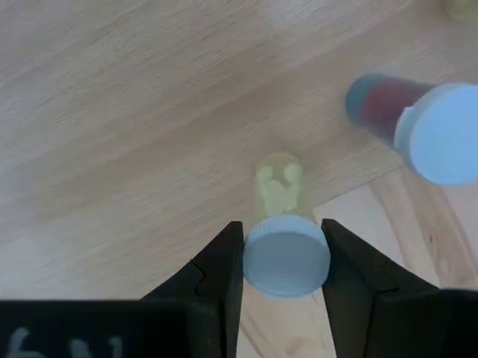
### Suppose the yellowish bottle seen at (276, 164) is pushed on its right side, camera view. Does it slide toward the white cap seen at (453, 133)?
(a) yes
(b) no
(b) no

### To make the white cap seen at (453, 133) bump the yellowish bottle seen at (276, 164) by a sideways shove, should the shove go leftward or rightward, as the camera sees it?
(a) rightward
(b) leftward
(b) leftward

